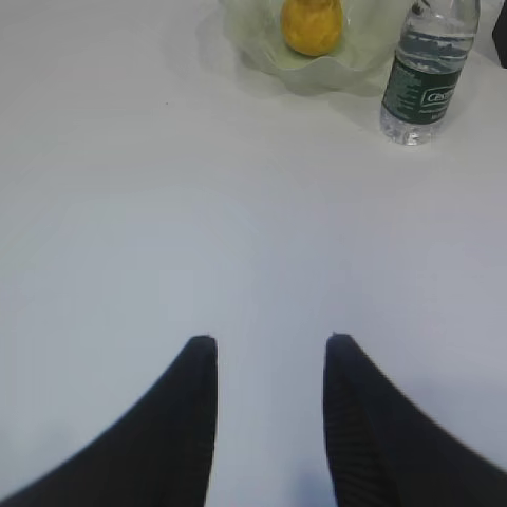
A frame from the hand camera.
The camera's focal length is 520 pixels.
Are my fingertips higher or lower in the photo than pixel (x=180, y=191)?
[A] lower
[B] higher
A
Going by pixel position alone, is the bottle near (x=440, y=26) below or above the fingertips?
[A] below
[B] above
B
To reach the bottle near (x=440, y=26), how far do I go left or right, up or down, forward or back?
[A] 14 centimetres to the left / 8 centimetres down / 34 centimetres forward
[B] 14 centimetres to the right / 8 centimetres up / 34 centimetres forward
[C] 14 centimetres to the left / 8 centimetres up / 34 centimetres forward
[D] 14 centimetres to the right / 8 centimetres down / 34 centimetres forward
B
